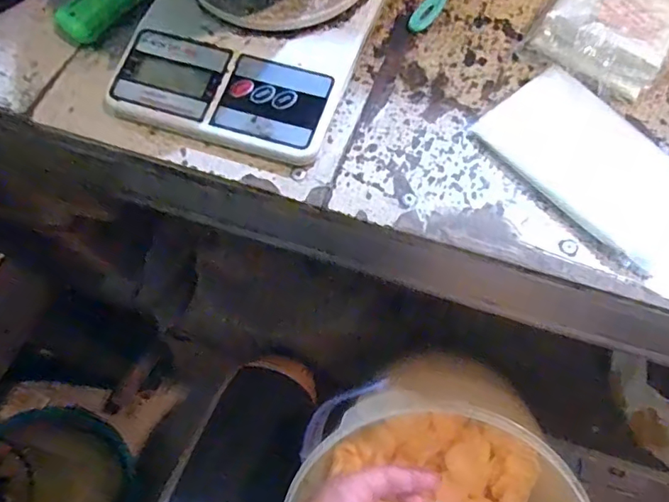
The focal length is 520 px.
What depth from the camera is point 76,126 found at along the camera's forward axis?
14.42 inches

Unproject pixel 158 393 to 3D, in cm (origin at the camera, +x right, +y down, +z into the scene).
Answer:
(-34.4, 28.3, 105.5)

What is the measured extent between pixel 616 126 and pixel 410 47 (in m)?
0.15

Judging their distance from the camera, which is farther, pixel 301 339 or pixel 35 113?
pixel 301 339

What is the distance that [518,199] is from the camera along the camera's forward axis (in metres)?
0.32

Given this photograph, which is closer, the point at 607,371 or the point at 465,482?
the point at 465,482

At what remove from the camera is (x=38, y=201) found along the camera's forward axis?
0.62 meters

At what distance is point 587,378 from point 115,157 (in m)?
0.57

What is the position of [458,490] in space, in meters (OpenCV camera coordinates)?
(0.136, 0.259, 0.543)

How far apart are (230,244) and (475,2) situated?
40.0 cm

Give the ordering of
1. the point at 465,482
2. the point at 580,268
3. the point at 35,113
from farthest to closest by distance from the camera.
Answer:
1. the point at 465,482
2. the point at 35,113
3. the point at 580,268

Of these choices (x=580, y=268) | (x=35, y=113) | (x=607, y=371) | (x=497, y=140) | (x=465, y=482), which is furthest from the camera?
(x=607, y=371)

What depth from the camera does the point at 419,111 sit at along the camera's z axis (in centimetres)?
35.7

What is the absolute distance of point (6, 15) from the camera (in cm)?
42.0

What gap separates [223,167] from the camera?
348 mm

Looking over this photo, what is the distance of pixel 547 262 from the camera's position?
30.2 centimetres

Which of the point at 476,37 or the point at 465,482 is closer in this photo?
the point at 476,37

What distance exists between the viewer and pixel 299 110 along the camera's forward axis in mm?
343

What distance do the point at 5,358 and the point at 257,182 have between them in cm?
47.9

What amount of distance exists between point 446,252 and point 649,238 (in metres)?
0.22

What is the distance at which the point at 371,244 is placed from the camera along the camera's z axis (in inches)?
19.54

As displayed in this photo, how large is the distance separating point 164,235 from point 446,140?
0.55 m

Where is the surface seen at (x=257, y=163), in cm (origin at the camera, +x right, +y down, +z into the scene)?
(-4.9, -5.7, 34.9)
